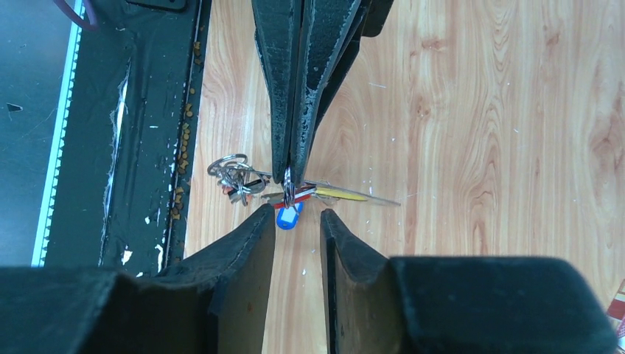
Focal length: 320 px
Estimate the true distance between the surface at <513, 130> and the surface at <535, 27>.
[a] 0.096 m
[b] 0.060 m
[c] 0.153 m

[c]

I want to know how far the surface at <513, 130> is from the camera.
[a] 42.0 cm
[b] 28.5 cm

[a]

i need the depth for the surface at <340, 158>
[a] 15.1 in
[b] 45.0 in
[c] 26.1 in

[a]

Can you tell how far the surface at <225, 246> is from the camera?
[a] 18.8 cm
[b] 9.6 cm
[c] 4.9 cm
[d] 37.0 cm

[b]

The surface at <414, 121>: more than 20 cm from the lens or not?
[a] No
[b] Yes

[b]

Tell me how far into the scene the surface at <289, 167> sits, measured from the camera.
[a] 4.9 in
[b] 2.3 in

[a]

